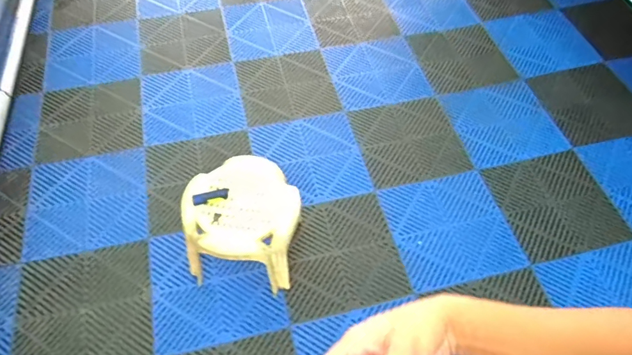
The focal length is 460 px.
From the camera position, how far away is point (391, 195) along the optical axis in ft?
5.38

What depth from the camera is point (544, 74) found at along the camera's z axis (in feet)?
6.53

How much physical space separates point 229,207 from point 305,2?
1.39m

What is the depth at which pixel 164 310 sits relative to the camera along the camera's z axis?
1.42 meters

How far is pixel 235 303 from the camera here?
56.39 inches

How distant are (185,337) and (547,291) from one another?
44.89 inches

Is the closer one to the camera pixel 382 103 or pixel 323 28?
pixel 382 103

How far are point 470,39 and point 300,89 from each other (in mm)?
895

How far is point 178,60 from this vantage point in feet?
6.73

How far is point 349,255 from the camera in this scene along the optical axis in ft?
5.02

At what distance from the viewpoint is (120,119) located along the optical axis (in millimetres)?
1845

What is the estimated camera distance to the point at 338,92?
1986 millimetres

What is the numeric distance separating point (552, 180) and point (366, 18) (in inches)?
45.84

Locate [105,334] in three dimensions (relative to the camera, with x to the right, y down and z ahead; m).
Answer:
(-0.630, 0.473, 1.384)

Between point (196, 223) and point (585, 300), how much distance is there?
123.2cm

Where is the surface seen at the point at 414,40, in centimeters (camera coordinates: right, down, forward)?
(46.6, -65.1, 219.0)

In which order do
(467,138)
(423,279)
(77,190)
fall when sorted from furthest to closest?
(467,138), (77,190), (423,279)

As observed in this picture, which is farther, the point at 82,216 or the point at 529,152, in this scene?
the point at 529,152

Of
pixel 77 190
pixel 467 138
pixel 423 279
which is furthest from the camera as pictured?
pixel 467 138

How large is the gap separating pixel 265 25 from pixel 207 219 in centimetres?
121.7

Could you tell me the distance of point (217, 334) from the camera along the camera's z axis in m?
1.38

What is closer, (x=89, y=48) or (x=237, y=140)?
(x=237, y=140)

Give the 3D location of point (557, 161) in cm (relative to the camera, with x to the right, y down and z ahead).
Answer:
(91.3, -6.2, 174.5)
